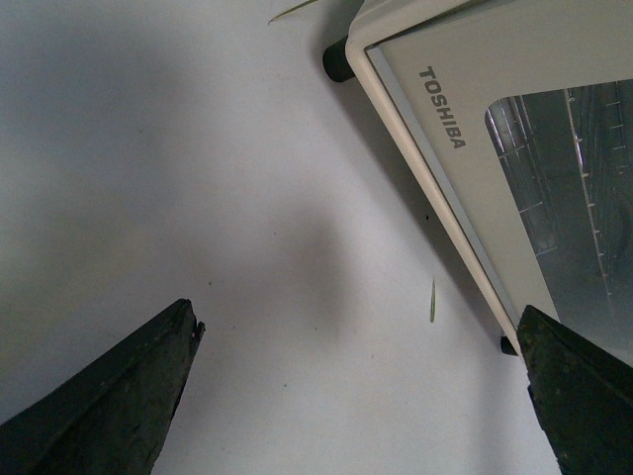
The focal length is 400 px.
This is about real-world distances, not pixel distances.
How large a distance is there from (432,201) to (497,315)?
0.383 feet

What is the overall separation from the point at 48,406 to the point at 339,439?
14.8 centimetres

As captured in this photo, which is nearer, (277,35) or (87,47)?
(87,47)

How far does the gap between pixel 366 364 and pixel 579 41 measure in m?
0.16

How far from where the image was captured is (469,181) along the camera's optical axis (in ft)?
0.61

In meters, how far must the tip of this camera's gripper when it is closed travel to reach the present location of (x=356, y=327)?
0.10

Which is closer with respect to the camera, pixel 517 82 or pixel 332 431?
pixel 517 82

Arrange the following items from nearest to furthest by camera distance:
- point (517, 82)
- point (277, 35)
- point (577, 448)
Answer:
point (577, 448) → point (517, 82) → point (277, 35)

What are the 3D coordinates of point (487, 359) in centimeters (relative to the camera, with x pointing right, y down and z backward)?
(15.7, 10.7, -36.1)

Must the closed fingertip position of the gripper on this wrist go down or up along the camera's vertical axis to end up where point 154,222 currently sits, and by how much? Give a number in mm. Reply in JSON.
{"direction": "up", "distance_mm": 25}

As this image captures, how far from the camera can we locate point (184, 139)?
0.13 meters

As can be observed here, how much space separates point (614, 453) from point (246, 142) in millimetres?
140

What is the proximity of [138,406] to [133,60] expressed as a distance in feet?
0.33

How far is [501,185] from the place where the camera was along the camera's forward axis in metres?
0.18

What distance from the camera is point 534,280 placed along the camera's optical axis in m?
0.23

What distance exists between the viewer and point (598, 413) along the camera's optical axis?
7.4 centimetres

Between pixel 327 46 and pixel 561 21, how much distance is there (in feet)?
0.38

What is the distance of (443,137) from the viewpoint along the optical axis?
6.74 inches

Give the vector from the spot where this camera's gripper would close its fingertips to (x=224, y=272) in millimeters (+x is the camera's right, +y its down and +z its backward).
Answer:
(-43, -8, -39)

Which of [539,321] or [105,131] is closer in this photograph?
[539,321]

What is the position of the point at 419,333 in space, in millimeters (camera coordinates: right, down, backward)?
(68, 60, -260)

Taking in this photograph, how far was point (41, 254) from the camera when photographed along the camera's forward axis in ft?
0.32

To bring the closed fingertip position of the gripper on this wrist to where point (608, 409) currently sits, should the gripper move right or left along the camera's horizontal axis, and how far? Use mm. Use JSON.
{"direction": "right", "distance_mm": 44}

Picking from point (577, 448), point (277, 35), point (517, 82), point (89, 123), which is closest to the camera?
point (577, 448)

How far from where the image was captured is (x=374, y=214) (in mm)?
226

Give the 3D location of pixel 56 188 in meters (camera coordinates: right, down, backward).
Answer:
(-0.067, -0.014, -0.101)

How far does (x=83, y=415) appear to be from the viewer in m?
0.06
